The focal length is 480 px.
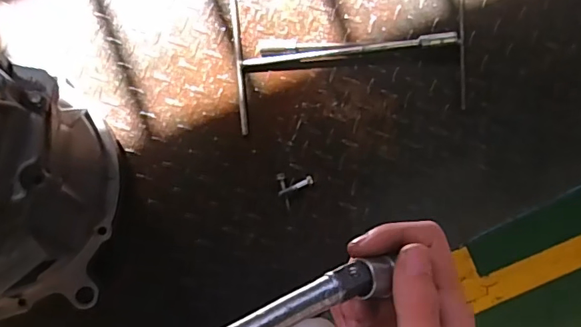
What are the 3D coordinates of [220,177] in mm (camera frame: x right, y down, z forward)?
(-98, 19, 687)

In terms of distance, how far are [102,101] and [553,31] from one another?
647 millimetres

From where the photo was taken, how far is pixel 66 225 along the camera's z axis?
0.552m

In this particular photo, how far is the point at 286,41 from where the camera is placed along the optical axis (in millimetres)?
675

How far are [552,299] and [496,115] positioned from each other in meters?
0.982

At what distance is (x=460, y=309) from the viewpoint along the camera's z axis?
239 mm

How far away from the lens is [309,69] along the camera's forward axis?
68.2cm

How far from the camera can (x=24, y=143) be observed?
446 millimetres

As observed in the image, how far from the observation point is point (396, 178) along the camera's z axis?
0.677 meters

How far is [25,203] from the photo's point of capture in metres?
0.458

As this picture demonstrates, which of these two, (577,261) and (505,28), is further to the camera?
(577,261)

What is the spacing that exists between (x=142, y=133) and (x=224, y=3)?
0.714 ft

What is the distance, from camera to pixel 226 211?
0.688 metres

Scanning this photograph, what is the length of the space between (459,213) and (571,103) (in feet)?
0.747

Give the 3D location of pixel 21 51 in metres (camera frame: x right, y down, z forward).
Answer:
(-0.381, -0.158, 0.692)

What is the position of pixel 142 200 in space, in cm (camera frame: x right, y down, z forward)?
(-20.7, 5.1, 68.3)

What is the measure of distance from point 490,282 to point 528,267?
4.63 inches

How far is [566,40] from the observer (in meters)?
0.678

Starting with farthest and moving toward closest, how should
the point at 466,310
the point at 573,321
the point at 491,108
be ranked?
the point at 573,321
the point at 491,108
the point at 466,310

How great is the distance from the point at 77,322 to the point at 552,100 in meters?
0.728

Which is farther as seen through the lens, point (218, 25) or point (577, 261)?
point (577, 261)

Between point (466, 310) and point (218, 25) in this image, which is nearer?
point (466, 310)

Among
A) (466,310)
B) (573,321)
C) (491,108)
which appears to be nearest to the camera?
(466,310)
